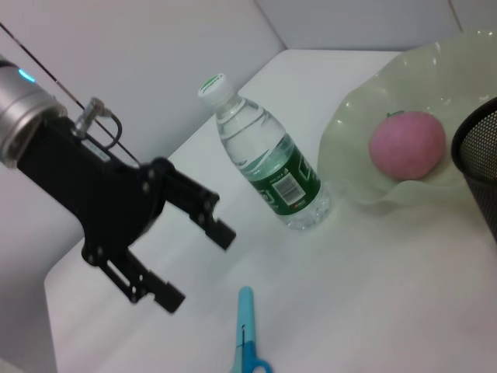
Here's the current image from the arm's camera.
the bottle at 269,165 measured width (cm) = 6
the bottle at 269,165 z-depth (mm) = 440
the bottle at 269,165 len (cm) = 18
